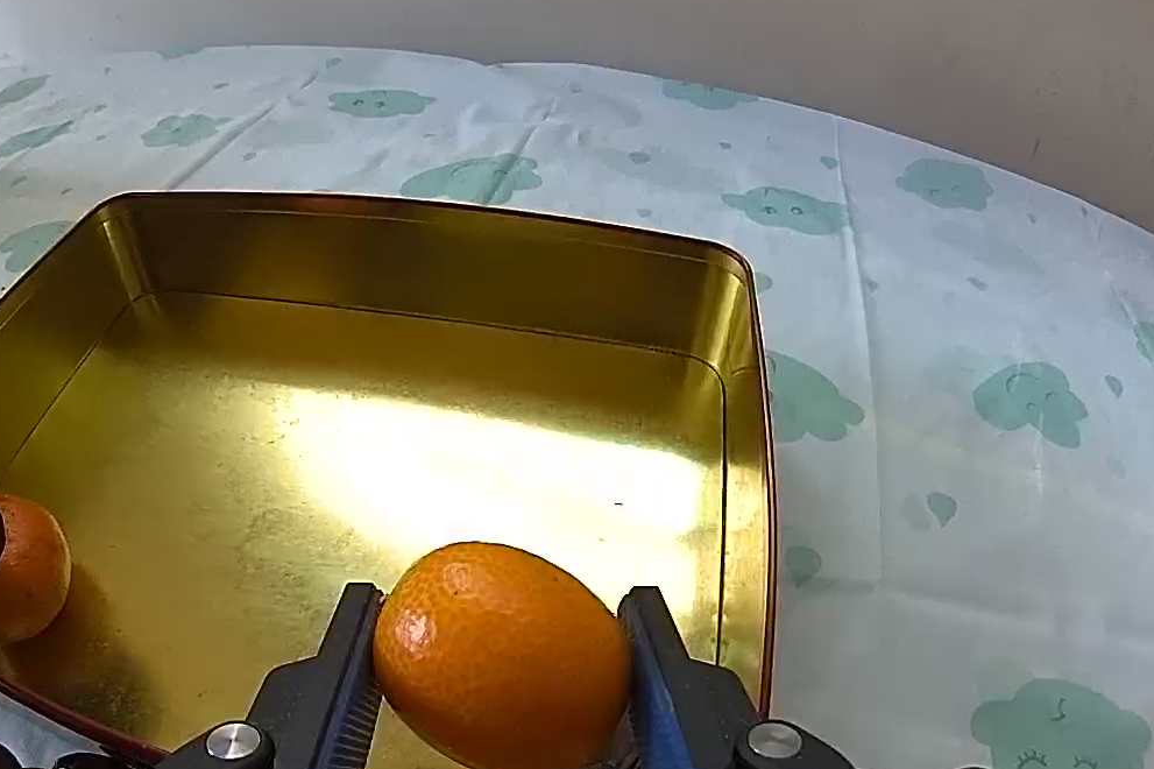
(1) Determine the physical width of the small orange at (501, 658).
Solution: 38 millimetres
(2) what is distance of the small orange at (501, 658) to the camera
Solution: 93 millimetres
